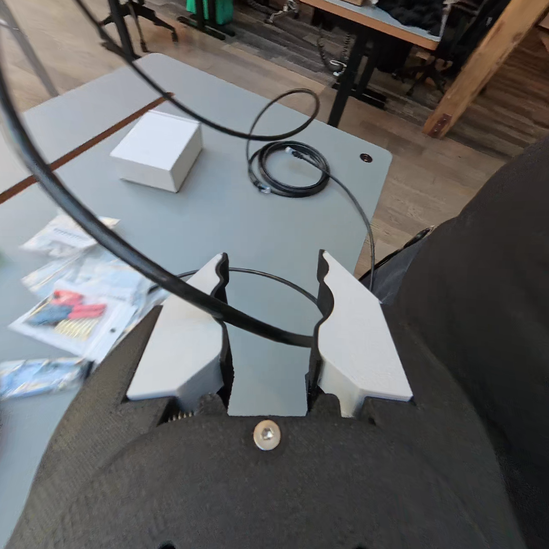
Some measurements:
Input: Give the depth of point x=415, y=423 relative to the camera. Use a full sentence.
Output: The camera sees point x=415, y=423 at a depth of 5.5 centimetres.
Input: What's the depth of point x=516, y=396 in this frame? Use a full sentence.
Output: The camera's distance to point x=516, y=396 comes out to 14.7 centimetres.
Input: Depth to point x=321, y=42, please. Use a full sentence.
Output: In camera coordinates, point x=321, y=42 has a depth of 294.3 centimetres.
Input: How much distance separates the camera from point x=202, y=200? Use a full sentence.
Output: In this image, the depth of point x=202, y=200 is roughly 45.0 centimetres.
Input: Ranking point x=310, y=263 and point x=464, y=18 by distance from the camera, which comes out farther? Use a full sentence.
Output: Between point x=464, y=18 and point x=310, y=263, the one that lies farther from the camera is point x=464, y=18.
